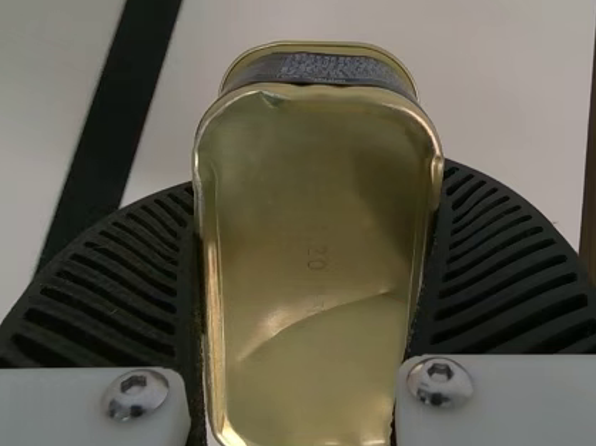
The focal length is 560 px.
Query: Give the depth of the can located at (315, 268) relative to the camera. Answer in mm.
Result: 107 mm
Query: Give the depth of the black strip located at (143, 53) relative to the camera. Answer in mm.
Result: 269 mm
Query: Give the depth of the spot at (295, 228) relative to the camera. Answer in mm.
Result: 105 mm
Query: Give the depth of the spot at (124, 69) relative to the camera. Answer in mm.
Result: 265 mm
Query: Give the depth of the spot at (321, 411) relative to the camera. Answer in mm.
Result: 117 mm
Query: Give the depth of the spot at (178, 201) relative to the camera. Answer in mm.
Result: 115 mm
